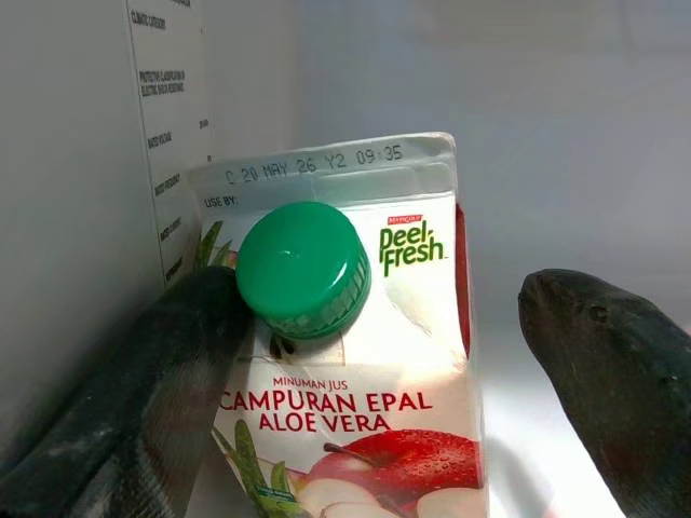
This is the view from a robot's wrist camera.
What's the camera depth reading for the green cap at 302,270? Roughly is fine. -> Around 8 cm.
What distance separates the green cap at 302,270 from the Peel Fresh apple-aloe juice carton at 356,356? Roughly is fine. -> About 2 cm, straight-line.
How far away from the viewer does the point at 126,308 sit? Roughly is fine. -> About 9 cm from the camera.
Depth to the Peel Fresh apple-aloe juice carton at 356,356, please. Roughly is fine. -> 9 cm or so.
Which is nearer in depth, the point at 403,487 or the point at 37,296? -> The closer one is the point at 37,296.
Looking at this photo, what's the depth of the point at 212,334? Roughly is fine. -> Somewhere near 8 cm.
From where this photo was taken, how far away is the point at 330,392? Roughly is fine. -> It's roughly 9 cm from the lens.
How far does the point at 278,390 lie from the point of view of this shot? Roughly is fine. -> Its depth is about 9 cm.
